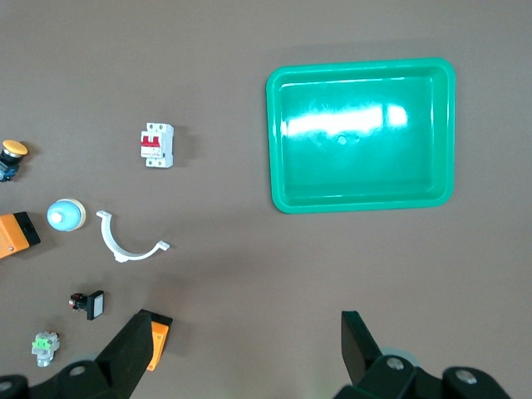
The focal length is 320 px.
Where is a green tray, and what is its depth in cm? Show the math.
Position in the image: (361, 132)
Edges: (269, 140), (454, 131)
Apparent span = sqrt((454 - 269)**2 + (140 - 131)**2) = 185 px
Actual span ~ 33.0 cm
Distance = focal length * actual span / apparent span = 320 * 33.0 / 185 = 57.1 cm
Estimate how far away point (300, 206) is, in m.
0.599
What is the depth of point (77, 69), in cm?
60.3
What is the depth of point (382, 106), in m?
0.594
